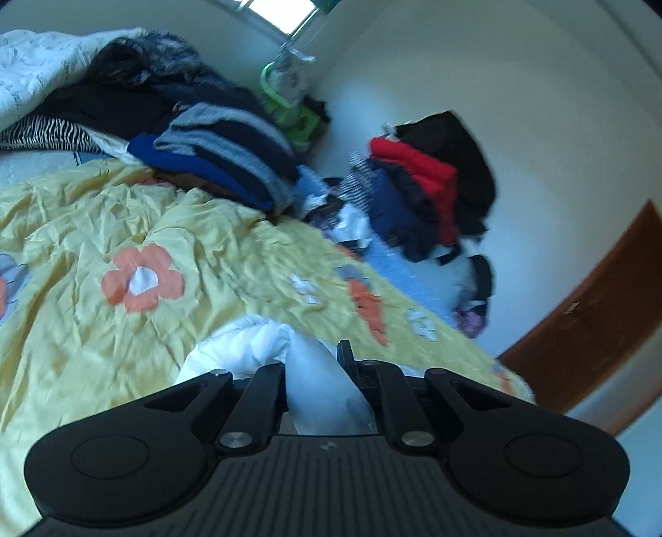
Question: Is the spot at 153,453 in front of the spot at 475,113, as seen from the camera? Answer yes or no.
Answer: Yes

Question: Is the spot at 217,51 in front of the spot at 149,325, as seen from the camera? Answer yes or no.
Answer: No

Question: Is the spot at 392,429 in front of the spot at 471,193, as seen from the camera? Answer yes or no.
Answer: Yes

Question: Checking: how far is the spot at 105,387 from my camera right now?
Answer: Maybe 186 mm.

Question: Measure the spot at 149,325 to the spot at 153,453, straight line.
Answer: That's roughly 244 mm.

